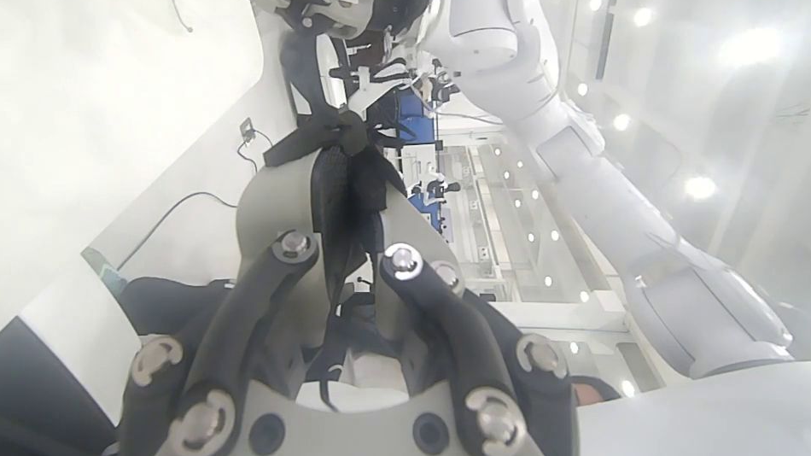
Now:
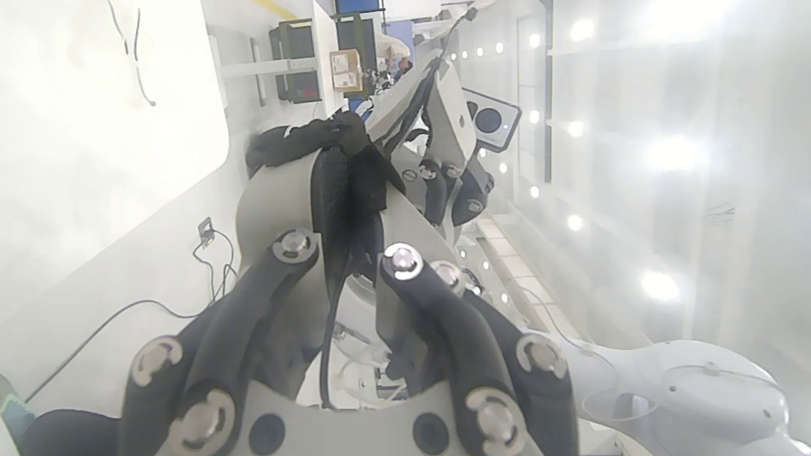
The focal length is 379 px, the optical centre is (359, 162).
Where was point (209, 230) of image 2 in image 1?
[250, 130]
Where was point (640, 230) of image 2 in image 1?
[693, 131]
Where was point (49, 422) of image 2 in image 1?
[139, 286]
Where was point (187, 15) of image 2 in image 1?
out of view
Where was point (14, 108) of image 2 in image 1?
[71, 53]
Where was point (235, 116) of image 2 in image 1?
[264, 15]
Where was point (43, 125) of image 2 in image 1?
[98, 65]
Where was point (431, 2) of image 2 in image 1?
out of view
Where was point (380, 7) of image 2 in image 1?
out of view
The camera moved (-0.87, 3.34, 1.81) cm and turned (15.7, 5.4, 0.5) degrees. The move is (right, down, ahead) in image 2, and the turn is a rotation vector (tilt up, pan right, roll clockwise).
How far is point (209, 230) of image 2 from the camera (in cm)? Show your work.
Match in image 1: (250, 130)
Lens distortion: small
With the camera's turn undone = (250, 130) rotated by (-15.7, -5.4, -0.5) degrees = (208, 237)
Disparity in y = 237 - 230 = 7 px, too small to triangulate
Estimated depth ~ 185.1 cm
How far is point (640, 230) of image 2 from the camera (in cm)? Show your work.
Match in image 1: (693, 131)
Lens distortion: small
With the camera's turn undone = (693, 131) rotated by (-15.7, -5.4, -0.5) degrees = (638, 232)
Disparity in x = 638 - 640 = -2 px, too small to triangulate
Estimated depth ~ 433.0 cm
